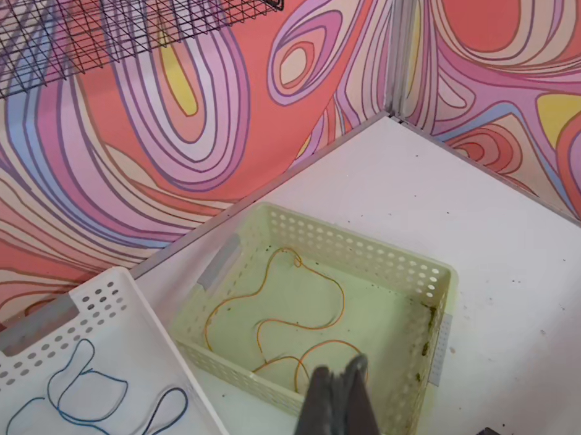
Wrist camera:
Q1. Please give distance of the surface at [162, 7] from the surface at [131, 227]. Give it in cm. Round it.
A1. approx. 31 cm

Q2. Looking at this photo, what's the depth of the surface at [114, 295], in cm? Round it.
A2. approx. 58 cm

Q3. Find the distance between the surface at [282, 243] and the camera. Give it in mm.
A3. approx. 654 mm

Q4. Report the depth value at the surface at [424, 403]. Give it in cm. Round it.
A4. approx. 42 cm

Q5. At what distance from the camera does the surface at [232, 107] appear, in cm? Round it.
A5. approx. 66 cm

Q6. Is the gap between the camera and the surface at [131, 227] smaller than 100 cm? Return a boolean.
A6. true

